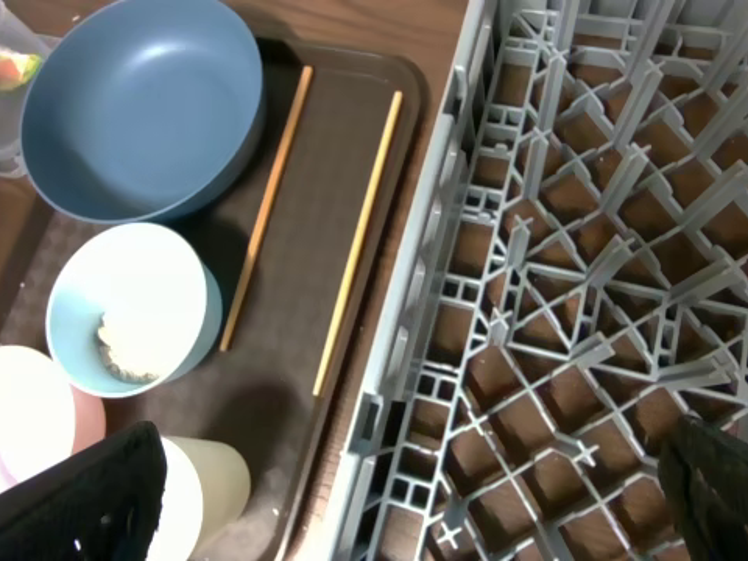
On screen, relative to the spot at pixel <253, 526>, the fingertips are higher.
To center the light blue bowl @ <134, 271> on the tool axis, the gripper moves 20.3 cm to the left and 8.0 cm down.
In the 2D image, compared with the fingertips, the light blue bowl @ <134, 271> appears higher.
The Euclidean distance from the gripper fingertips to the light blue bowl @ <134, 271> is 34.7 cm.
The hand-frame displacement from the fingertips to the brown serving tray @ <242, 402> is 11.8 cm to the left, 15.9 cm down and 21.8 cm forward.
